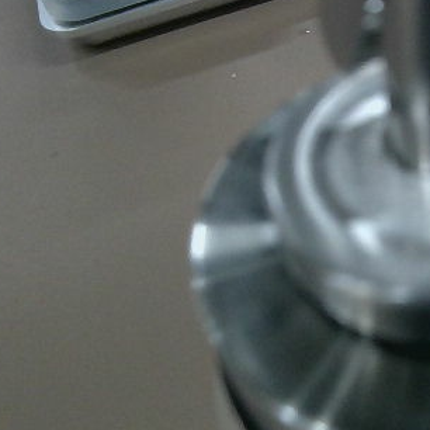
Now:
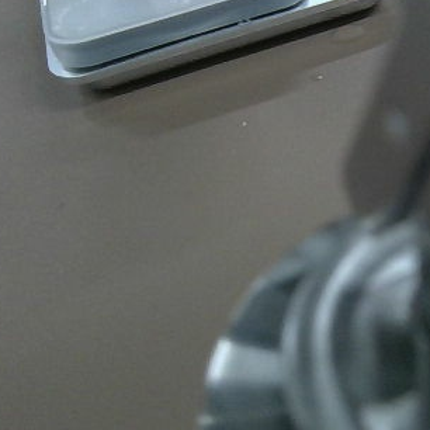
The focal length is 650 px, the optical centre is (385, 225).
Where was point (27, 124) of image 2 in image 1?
[20, 78]
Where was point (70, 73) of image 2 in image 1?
[62, 27]
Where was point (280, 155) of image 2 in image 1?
[269, 104]
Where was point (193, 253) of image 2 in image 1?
[185, 196]
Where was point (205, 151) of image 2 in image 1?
[196, 101]
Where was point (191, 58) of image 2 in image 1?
[181, 13]
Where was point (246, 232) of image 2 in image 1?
hidden
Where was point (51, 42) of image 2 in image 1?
out of view
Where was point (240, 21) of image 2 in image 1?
out of view
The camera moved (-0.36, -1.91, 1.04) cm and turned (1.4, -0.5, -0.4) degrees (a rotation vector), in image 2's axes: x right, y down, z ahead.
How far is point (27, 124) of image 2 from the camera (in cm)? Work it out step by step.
Same point in image 1: (20, 78)
Lens distortion: small
Corrected for the turn = (20, 78) rotated by (-1.4, 0.5, 0.4) degrees = (30, 93)
Parallax in y = 93 - 124 = -31 px
Pixels from centre = 93 - 225 = -132 px
Depth = (focal length * move down - pixels from centre * move ahead) / parallax = (650 * (-1.91) - (-132) * 1.04) / (-31) = (-1241.5 - (-137.28)) / (-31) = -1104.22 / (-31) = 35.6 cm
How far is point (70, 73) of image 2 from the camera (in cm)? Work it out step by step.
Same point in image 1: (62, 27)
Lens distortion: small
Corrected for the turn = (62, 27) rotated by (-1.4, 0.5, 0.4) degrees = (73, 43)
Parallax in y = 43 - 73 = -30 px
Pixels from centre = 43 - 225 = -182 px
Depth = (focal length * move down - pixels from centre * move ahead) / parallax = (650 * (-1.91) - (-182) * 1.04) / (-30) = (-1241.5 - (-189.28)) / (-30) = -1052.22 / (-30) = 35.1 cm
